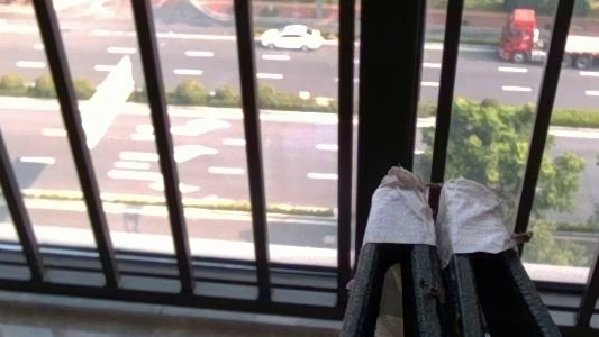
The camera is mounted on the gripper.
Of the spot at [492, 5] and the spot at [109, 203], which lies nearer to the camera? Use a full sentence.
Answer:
Of the spot at [492, 5] and the spot at [109, 203], the camera is closer to the spot at [492, 5].
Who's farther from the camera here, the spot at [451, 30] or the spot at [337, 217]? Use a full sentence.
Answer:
Between the spot at [451, 30] and the spot at [337, 217], the greater distance from the camera belongs to the spot at [337, 217].
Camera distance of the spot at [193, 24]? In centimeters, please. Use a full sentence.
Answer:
The distance between the lens and the spot at [193, 24] is 99.6 cm.
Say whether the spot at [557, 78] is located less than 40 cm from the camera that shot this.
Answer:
no
